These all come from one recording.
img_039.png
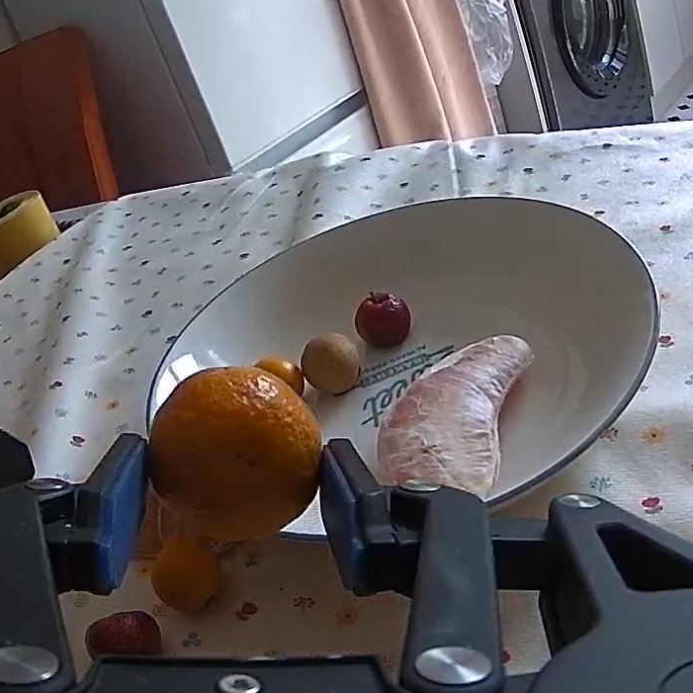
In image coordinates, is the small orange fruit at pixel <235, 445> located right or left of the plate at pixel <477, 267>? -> Left.
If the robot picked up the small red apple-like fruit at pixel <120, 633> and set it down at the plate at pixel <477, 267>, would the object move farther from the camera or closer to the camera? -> Farther.
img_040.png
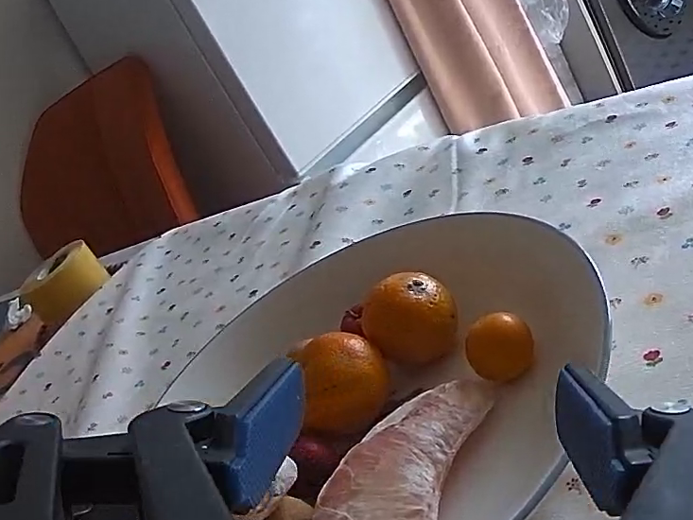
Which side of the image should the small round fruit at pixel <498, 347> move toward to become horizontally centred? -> Left.
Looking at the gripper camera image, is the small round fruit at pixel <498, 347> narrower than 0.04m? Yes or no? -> Yes.
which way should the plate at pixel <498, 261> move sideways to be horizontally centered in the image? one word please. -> Left.
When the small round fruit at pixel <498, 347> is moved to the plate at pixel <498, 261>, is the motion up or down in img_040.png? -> Up.
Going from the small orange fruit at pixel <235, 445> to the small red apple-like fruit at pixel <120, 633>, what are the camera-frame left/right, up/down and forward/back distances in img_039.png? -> 0.037m to the left, 0.084m down, 0.087m forward.
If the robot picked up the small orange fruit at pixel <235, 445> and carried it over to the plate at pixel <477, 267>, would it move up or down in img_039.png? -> Up.
